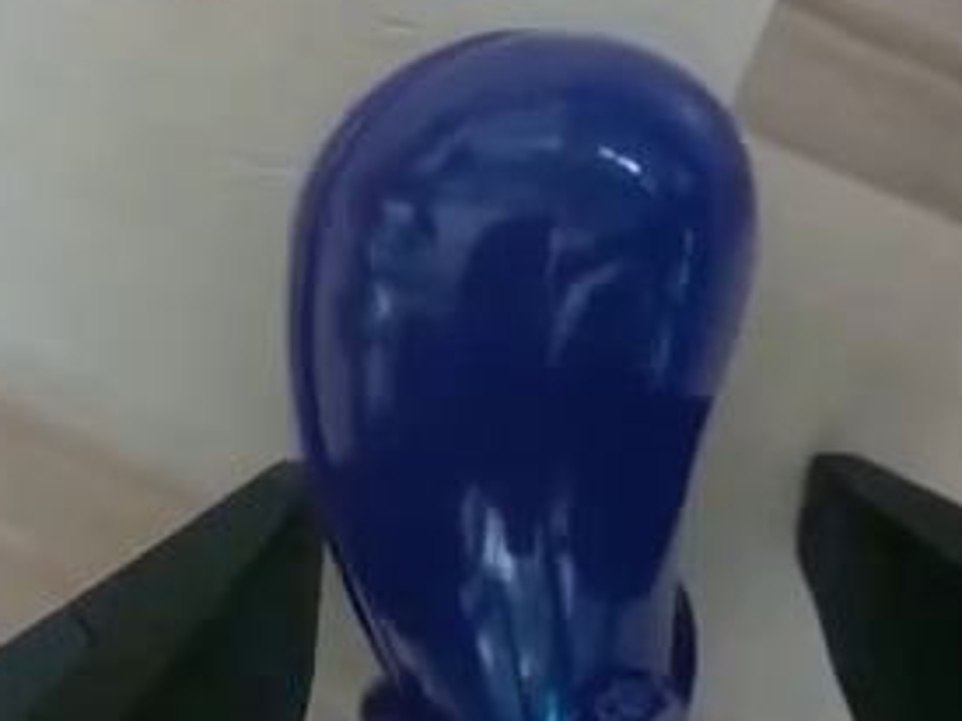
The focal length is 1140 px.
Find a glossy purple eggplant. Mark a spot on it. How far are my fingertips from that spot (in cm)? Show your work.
Where the fingertips would meet: pixel (570, 498), depth ≈ 10.9 cm
Glossy purple eggplant: pixel (519, 239), depth ≈ 8.9 cm
Forward = object depth − fingertip depth = 8.9 − 10.9 = -2.0 cm
Right of the fingertips ≈ -0.6 cm
Down from the fingertips ≈ -2.4 cm
Total distance = √(forward² + right² + down²) = √((-2.0)² + (-0.6)² + (-2.4)²) = 3.2 cm
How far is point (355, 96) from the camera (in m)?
0.103
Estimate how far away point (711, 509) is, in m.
0.108
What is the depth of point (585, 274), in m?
0.089
